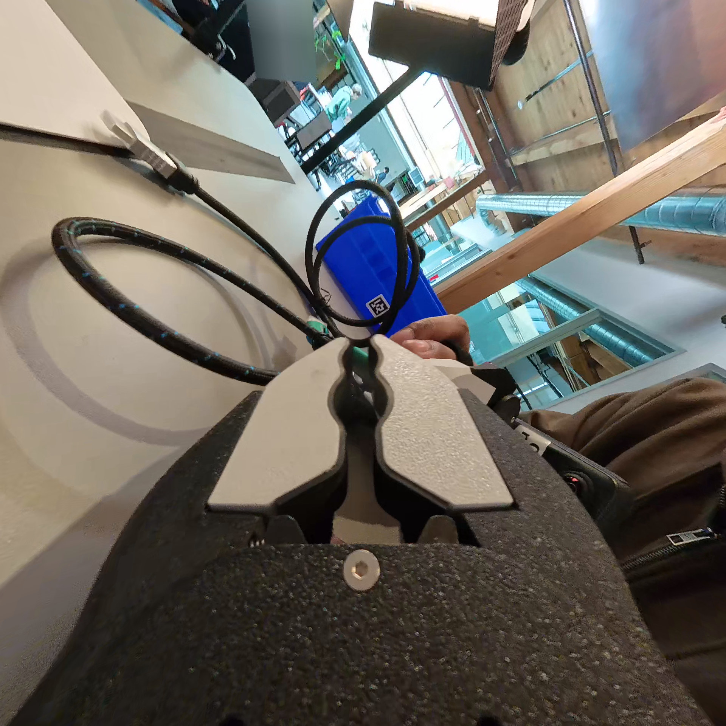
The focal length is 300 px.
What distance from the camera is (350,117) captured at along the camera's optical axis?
4714 millimetres

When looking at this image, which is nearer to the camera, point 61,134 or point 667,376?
point 61,134

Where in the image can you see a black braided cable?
[135,315]

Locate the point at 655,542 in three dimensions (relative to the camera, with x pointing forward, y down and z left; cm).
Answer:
(28.8, 17.0, -27.6)

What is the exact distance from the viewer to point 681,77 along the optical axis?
57.56 inches

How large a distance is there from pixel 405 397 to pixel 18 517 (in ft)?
0.360

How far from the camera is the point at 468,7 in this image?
1.409ft

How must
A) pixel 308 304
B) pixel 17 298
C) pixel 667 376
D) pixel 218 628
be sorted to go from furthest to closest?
pixel 667 376 → pixel 308 304 → pixel 17 298 → pixel 218 628

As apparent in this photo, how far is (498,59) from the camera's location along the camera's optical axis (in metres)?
0.416

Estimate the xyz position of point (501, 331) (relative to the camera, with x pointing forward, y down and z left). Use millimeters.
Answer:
(4601, -483, -2099)

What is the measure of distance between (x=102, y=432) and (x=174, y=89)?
1.142ft

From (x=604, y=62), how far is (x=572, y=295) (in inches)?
91.51

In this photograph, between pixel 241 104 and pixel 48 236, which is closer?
pixel 48 236

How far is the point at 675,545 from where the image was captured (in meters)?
0.270

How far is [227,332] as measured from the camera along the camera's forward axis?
0.187 metres

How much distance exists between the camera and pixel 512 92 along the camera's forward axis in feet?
14.589

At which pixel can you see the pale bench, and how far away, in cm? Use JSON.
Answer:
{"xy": [118, 353], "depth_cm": 12.4}

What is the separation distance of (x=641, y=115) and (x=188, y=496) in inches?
96.02

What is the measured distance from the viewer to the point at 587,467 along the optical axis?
19.5 cm

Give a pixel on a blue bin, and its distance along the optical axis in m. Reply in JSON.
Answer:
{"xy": [377, 275], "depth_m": 0.435}
